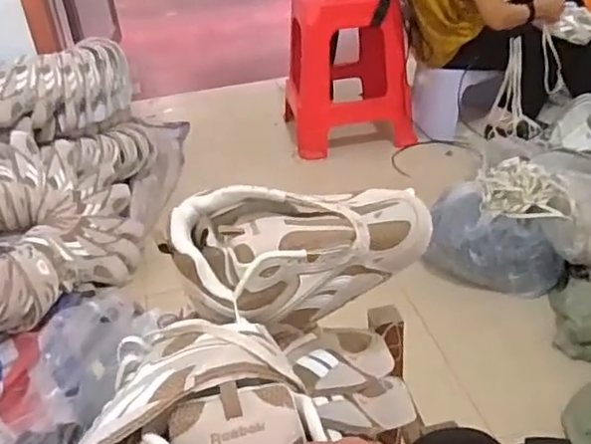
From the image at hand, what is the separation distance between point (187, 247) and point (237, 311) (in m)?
0.068

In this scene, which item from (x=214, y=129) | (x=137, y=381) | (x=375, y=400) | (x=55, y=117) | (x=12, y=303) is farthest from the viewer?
(x=214, y=129)

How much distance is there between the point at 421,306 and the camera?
54.52 inches

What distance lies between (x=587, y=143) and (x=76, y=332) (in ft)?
5.349

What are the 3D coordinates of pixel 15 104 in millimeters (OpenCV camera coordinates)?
(-810, -341, 1733)

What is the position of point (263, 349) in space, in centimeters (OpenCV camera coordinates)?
(-2.3, 9.3, 43.6)

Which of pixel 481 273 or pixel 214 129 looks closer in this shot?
pixel 481 273

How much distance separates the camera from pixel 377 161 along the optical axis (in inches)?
79.93

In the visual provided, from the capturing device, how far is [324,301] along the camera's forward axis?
1.790 ft

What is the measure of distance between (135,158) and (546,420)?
1.388m

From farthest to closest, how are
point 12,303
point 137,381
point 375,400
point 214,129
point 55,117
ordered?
point 214,129
point 55,117
point 12,303
point 375,400
point 137,381

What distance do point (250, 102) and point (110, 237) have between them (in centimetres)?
123.8

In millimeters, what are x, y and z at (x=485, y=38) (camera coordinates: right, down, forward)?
(596, -578, 1886)

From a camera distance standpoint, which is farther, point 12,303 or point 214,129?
point 214,129

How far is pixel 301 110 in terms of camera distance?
82.17 inches

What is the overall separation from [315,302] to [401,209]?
12.2cm

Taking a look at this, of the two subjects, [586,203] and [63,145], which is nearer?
[586,203]

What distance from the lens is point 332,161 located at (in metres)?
2.064

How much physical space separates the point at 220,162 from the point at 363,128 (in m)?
0.589

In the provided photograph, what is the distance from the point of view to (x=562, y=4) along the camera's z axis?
74.06 inches

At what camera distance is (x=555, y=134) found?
189.2 centimetres

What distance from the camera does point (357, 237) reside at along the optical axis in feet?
1.792

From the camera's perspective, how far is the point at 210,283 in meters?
0.508
